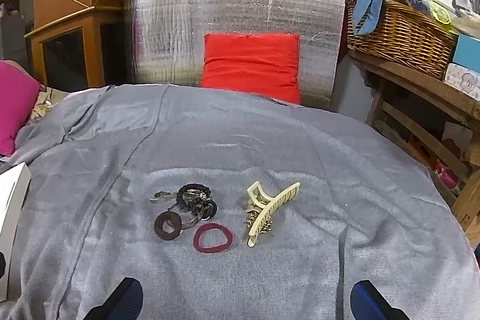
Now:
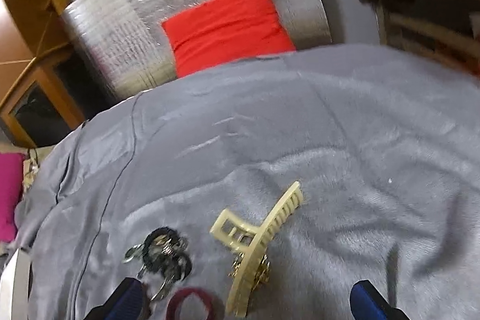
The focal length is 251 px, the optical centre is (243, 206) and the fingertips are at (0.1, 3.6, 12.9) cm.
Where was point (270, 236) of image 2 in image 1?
[277, 206]
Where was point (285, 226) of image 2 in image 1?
[284, 205]
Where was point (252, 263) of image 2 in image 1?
[266, 216]
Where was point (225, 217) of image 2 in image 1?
[256, 185]
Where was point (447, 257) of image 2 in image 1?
[373, 244]
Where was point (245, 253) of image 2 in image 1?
[263, 209]
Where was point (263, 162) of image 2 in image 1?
[270, 170]
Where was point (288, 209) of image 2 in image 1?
[289, 195]
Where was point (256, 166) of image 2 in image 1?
[266, 170]
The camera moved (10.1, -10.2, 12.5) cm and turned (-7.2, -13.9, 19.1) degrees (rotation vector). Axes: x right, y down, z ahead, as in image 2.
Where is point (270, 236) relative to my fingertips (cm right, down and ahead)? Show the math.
Match in image 1: (277, 206)
Lens distortion: small
With the camera's turn undone = (277, 206) rotated by (7.2, 13.9, -19.1) degrees = (335, 151)
Disparity in y = 151 - 236 = -85 px
Pixels from centre = 151 - 206 = -55 px
Depth = (focal length * move down - pixels from centre * move ahead) / disparity = (251 * (-10.2) - (-55) * 12.5) / (-85) = (-2560.2 - (-687.5)) / (-85) = -1872.7 / (-85) = 22.0 cm
Right of the camera = (x - centre x) * depth / focal length = (270 - 243) * 22.0 / 251 = 2.4 cm
Down from the camera = (y - centre y) * depth / focal length = (236 - 206) * 22.0 / 251 = 2.6 cm
From the fingertips = (right, down, depth) - fingertips = (2.4, 2.6, 22.0) - (0.1, 3.6, 12.9) = (2.3, -1.0, 9.1) cm
Between the fingers? no
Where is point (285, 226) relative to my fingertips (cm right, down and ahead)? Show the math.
Match in image 1: (284, 205)
Lens distortion: small
With the camera's turn undone = (284, 205) rotated by (7.2, 13.9, -19.1) degrees = (342, 147)
Disparity in y = 147 - 226 = -79 px
Pixels from centre = 147 - 206 = -59 px
Depth = (focal length * move down - pixels from centre * move ahead) / disparity = (251 * (-10.2) - (-59) * 12.5) / (-79) = (-2560.2 - (-737.5)) / (-79) = -1822.7 / (-79) = 23.1 cm
Right of the camera = (x - centre x) * depth / focal length = (285 - 243) * 23.1 / 251 = 3.9 cm
Down from the camera = (y - centre y) * depth / focal length = (226 - 206) * 23.1 / 251 = 1.8 cm
From the fingertips = (right, down, depth) - fingertips = (3.9, 1.8, 23.1) - (0.1, 3.6, 12.9) = (3.8, -1.8, 10.2) cm
Between the fingers? no
